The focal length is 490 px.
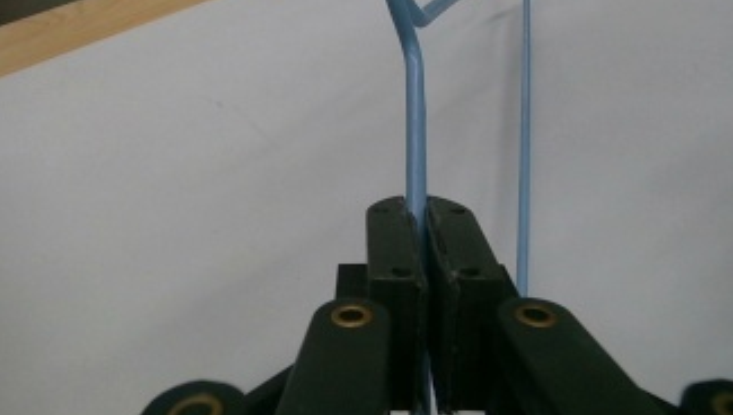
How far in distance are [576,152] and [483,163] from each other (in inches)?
1.79

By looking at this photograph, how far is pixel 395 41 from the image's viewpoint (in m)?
0.29

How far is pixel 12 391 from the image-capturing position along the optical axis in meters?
0.18

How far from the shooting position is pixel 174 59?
289 mm

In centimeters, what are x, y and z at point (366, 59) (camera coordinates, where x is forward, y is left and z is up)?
(28.2, 0.0, 8.5)

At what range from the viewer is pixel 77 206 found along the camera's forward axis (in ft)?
0.75

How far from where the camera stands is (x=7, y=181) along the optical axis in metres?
0.24

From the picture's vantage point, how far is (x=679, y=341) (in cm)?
18.1

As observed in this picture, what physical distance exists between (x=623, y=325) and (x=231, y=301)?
0.505ft

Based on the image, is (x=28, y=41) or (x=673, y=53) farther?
(x=28, y=41)

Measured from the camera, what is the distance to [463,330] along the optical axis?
2.83 inches

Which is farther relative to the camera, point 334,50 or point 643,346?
point 334,50

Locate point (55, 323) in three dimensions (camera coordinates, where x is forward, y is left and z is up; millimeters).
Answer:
(196, 126, -47)

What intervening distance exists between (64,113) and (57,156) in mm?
32

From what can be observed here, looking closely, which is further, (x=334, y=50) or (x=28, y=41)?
(x=28, y=41)

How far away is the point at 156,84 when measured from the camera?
277 millimetres

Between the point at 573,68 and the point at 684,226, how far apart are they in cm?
10.7

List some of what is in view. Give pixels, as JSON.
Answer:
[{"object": "hanger", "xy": [418, 109]}]
